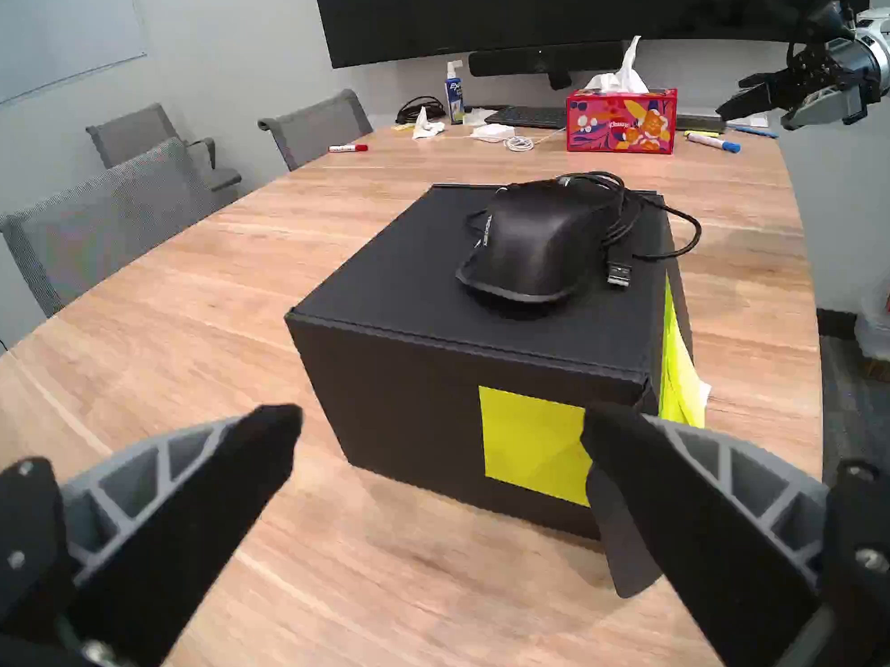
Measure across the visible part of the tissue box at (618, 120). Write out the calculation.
Actual size ≈ 22.6 cm
Opposite edges: (566, 119), (676, 122)
Size in the image = √((676 - 566)² + (122 - 119)²) = 110 px
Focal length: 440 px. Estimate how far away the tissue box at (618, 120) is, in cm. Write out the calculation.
Depth = focal length · actual size / size in the image = 440 · 22.6 / 110 = 90.4 cm
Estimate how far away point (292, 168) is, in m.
1.227
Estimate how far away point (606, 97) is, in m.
0.876
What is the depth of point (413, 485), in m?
0.321
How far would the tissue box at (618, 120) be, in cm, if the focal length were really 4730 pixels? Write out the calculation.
Depth = focal length · actual size / size in the image = 4730 · 22.6 / 110 = 971.8 cm
